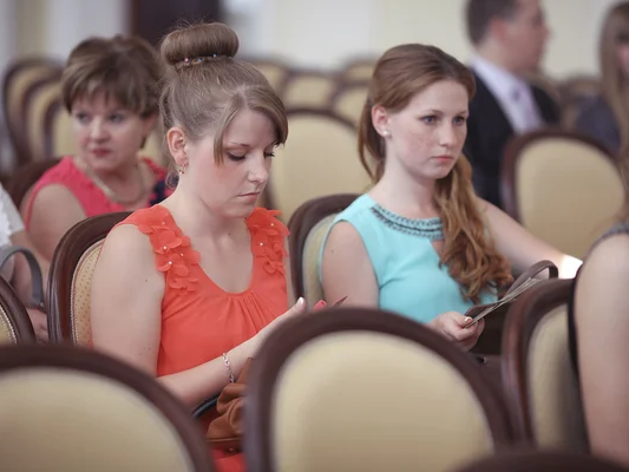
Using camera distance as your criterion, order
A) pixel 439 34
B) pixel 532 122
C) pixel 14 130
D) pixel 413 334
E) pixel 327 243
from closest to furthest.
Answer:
pixel 413 334 < pixel 327 243 < pixel 532 122 < pixel 14 130 < pixel 439 34

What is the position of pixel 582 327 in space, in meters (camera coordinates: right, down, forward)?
(0.39, 0.13, 2.99)

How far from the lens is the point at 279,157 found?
23.7 ft

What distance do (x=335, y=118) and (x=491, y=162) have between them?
2.03 ft

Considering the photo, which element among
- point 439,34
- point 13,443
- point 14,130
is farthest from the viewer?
point 439,34

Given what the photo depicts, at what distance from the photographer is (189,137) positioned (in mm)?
3909

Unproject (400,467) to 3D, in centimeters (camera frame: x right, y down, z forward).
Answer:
(12, 32, 277)

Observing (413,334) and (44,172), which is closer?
(413,334)

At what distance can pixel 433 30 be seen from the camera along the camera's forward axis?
1903 centimetres

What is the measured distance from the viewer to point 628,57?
911cm

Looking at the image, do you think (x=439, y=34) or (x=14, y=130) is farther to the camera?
(x=439, y=34)

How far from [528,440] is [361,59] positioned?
48.2ft

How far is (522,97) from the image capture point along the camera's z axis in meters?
8.08

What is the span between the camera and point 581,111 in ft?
32.6

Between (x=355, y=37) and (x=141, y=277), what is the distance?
16.1 meters

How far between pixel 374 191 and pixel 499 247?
39 cm

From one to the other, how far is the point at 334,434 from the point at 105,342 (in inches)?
41.1

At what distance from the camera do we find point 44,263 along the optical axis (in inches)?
215

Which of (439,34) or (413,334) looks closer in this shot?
(413,334)

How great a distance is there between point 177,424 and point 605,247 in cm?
74

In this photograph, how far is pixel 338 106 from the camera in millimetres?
10633

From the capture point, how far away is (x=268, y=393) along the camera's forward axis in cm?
260

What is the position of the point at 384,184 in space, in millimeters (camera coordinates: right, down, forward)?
(170, -125, 4968)
